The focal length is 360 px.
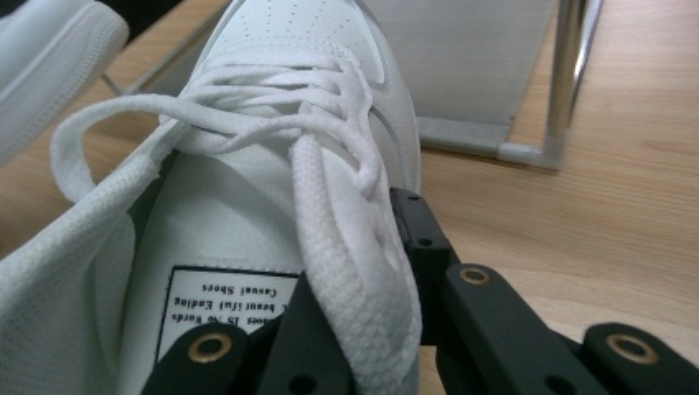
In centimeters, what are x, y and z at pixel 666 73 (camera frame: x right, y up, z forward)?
(20.6, 8.1, 23.0)

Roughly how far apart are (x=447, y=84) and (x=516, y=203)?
120 millimetres

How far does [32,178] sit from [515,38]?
526 millimetres

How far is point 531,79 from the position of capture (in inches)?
10.27

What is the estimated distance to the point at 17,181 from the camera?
1.360 ft

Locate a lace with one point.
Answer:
(319, 218)

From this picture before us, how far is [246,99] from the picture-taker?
10.4 centimetres

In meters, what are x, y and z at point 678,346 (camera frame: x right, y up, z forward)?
(0.139, -0.062, 0.150)

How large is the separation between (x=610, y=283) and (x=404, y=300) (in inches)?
6.16

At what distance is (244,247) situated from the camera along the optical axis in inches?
3.71

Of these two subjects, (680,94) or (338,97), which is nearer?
(338,97)

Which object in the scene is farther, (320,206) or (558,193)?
(558,193)

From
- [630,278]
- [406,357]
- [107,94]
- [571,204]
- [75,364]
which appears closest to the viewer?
[406,357]

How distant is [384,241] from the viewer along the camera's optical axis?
76 millimetres

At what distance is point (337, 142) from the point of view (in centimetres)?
8.9

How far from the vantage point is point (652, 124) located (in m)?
0.212

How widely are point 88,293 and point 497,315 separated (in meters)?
0.092

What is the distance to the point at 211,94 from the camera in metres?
0.106
